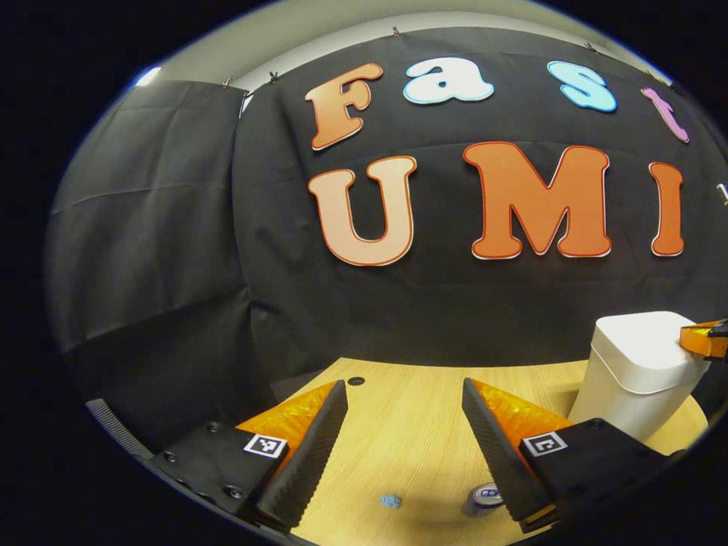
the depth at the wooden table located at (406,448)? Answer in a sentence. It's 340mm away.
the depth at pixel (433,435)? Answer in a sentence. It's 367mm away.
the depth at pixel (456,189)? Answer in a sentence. It's 485mm away.
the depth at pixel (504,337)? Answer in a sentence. It's 524mm away.
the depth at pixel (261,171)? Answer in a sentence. It's 647mm away.
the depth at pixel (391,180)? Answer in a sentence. It's 544mm away.
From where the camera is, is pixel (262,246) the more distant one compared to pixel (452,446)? Yep
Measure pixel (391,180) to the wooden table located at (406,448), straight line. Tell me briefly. Close to 661mm.
